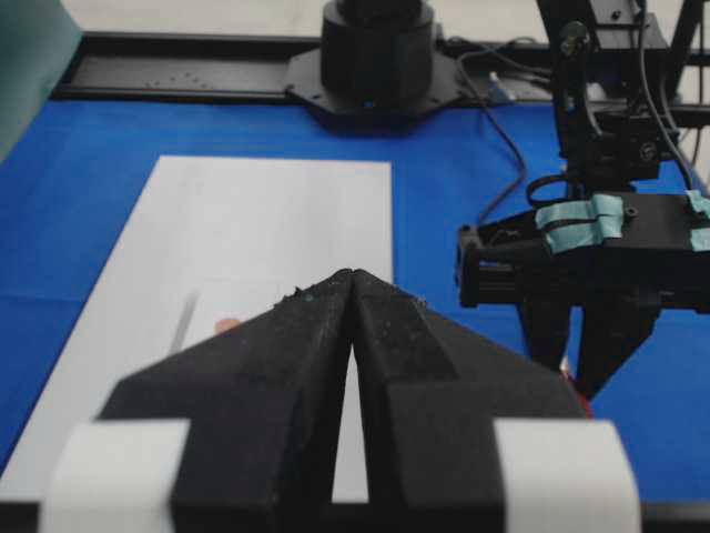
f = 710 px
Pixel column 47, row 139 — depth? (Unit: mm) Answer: 693 mm
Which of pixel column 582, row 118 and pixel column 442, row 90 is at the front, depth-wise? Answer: Pixel column 582, row 118
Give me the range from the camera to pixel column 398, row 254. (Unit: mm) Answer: 555 mm
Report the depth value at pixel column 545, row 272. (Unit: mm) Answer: 330 mm
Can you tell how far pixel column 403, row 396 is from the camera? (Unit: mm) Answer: 55 mm
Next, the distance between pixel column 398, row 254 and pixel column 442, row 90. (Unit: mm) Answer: 278 mm
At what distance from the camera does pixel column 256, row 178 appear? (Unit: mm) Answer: 638 mm
